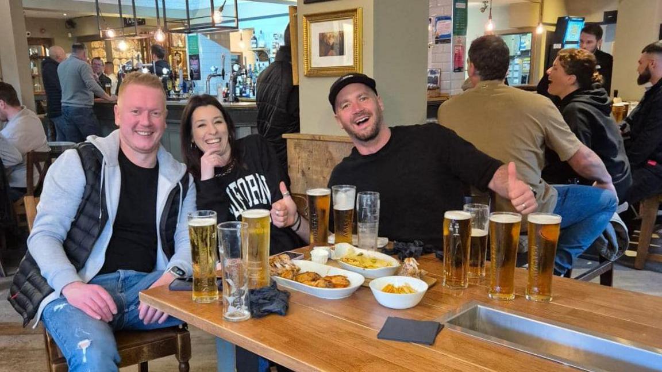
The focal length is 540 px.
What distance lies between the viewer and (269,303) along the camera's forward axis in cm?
134

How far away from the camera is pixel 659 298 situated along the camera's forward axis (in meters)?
1.38

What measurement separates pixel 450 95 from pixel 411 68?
2.49 metres

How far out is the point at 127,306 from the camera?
1.90m

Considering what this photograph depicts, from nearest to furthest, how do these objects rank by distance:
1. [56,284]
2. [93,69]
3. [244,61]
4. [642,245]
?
[56,284] → [642,245] → [93,69] → [244,61]

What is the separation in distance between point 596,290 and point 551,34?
1092cm

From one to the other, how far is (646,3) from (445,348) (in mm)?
8544

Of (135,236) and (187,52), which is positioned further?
(187,52)

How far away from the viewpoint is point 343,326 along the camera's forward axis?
1.24m

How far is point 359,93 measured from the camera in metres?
2.31

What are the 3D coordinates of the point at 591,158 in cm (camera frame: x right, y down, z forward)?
(136, -14, 281)

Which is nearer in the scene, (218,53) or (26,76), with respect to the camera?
(26,76)

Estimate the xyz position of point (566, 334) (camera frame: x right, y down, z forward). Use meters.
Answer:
(0.52, 0.33, 1.18)

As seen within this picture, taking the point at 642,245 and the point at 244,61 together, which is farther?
the point at 244,61

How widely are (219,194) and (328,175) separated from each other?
1406mm

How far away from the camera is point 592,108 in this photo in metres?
3.25

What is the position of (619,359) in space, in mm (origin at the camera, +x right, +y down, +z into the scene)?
(595, 357, 1113)

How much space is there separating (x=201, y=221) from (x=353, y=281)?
1.43 ft

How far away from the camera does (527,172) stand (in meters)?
2.73

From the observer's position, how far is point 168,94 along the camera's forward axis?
795 cm

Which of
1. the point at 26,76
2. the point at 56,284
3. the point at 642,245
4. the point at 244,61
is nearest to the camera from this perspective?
the point at 56,284

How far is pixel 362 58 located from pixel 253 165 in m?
1.15

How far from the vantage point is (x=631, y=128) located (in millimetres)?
4129
